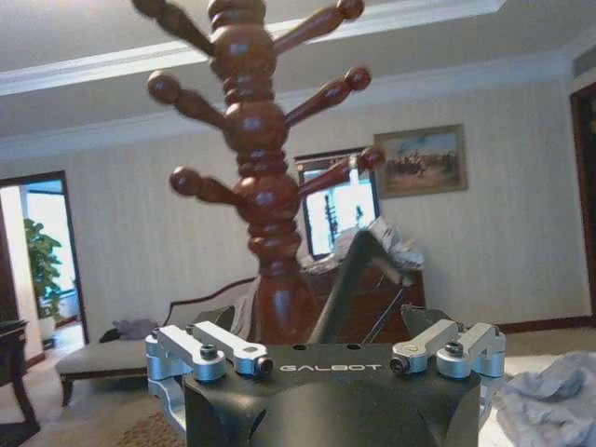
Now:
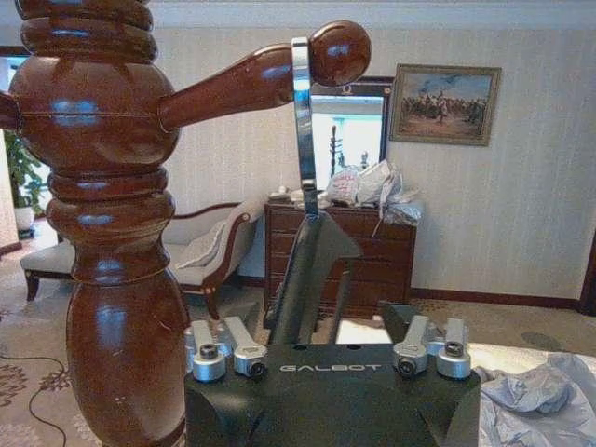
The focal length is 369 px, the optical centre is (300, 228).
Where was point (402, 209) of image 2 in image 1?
[405, 256]
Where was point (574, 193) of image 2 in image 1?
[555, 217]
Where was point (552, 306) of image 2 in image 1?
[568, 326]
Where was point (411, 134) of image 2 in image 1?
[398, 190]
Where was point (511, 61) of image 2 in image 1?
[469, 117]
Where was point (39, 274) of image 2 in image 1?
[74, 376]
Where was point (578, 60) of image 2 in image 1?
[524, 108]
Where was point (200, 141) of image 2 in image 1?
[211, 230]
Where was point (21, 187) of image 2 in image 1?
[42, 298]
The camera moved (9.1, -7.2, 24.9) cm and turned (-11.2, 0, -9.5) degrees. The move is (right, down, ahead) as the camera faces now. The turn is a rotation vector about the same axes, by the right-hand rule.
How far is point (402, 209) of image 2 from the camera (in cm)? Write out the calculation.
In image 1: (405, 256)
Lens distortion: small
Corrected for the turn = (405, 256) rotated by (11.2, 0, 9.5) degrees = (405, 201)
Parallax in y = 201 - 209 = -8 px, too small to triangulate
Estimated depth ≈ 272.8 cm
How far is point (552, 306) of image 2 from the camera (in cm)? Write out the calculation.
In image 1: (568, 326)
Lens distortion: small
Corrected for the turn = (568, 326) rotated by (11.2, 0, 9.5) degrees = (543, 293)
Parallax in y = 293 - 306 = -13 px
Pixels from centre = 293 - 228 = 65 px
Depth = (focal length * move down - pixels from centre * move ahead) / parallax = (369 * (-7.2) - 65 * 24.9) / (-13) = (-2656.8 - 1618.5) / (-13) = -4275.3 / (-13) = 328.9 cm
